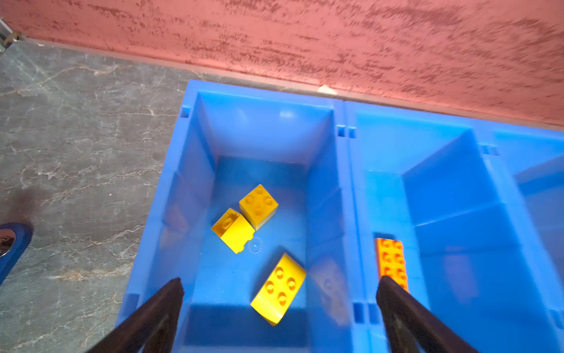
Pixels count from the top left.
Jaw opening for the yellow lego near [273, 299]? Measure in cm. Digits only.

3

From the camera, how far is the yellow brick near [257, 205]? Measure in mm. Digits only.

220

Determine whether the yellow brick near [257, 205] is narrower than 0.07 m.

yes

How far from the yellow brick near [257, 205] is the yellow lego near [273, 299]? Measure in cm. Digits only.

9

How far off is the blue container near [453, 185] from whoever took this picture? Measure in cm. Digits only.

22

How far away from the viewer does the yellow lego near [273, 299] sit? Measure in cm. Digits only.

20

